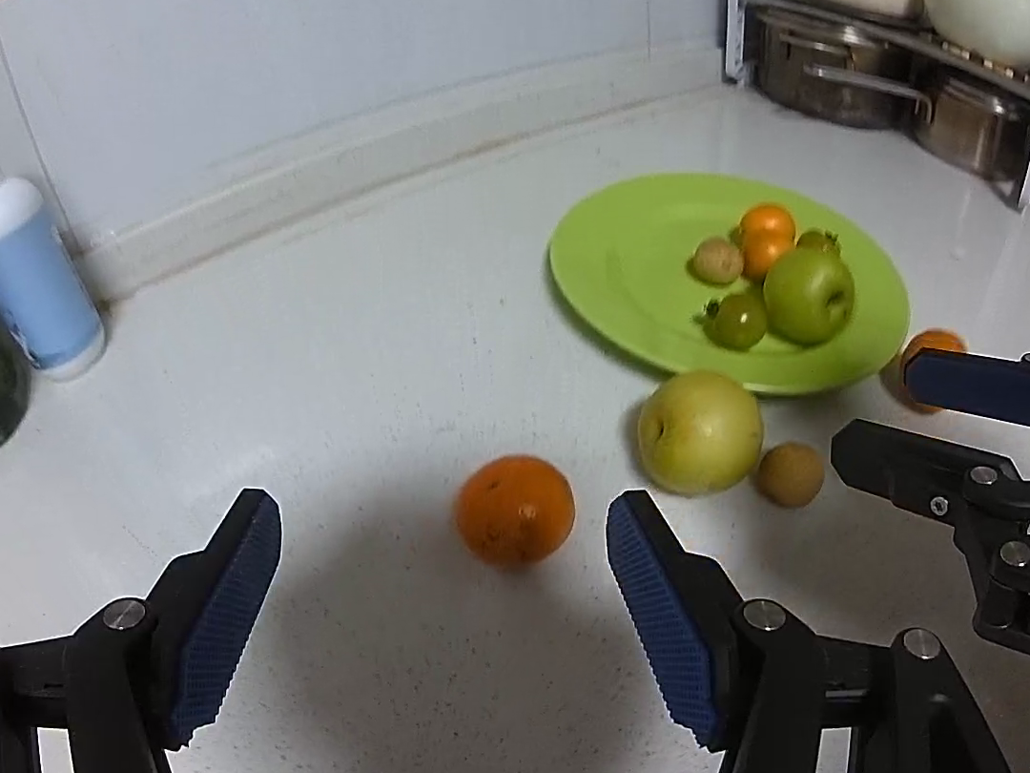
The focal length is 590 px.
- If a card slides sideways across the lens and the small orange at 516,511 is still visible after the yellowish fruit at 792,472 is hidden, which side did the card come from, right or left?
A: left B: right
- B
- To slip past the yellowish fruit at 792,472 without contact, should the gripper travel along the left or right part of the frame?
A: right B: left
- B
